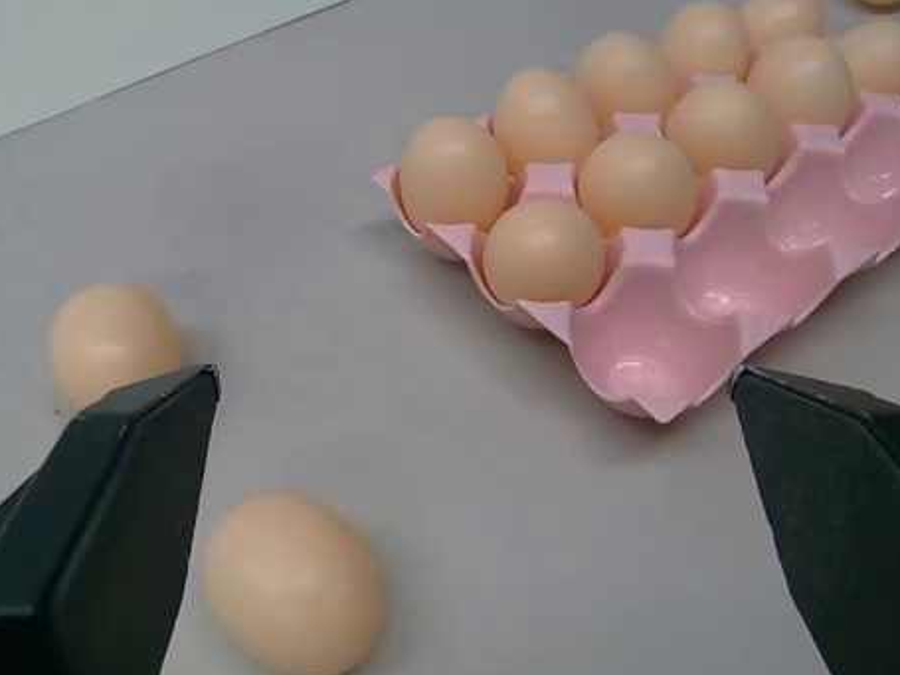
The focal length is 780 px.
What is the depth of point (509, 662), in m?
0.186
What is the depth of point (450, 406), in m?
0.240
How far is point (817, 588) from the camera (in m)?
0.084
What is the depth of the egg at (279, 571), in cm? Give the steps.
Real size ≈ 4.5 cm
Edges: (225, 517), (367, 658)
Size in pixels = √((367 - 225)² + (658 - 517)²) = 200 px
Distance from the camera = focal length × real size / size in pixels = 780 × 4.5 / 200 = 17.6 cm
